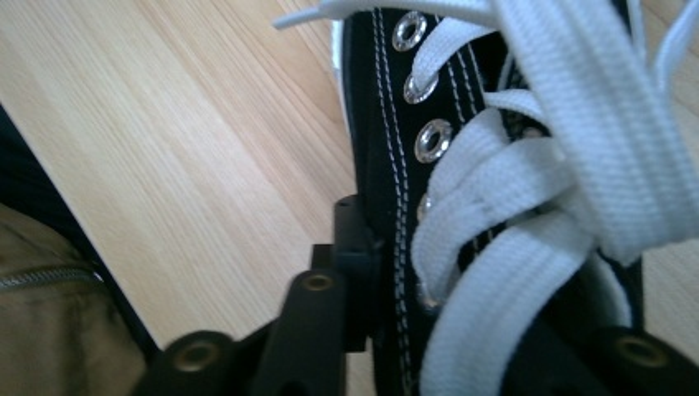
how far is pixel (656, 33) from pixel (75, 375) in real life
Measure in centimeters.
about 30.6 cm

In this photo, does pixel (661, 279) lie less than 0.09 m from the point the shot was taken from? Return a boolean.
false

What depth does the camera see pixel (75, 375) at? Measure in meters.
about 0.198 m

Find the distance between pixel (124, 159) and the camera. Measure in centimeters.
about 15.9 cm

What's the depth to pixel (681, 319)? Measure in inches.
about 4.7 in

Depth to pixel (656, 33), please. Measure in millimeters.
about 116 mm

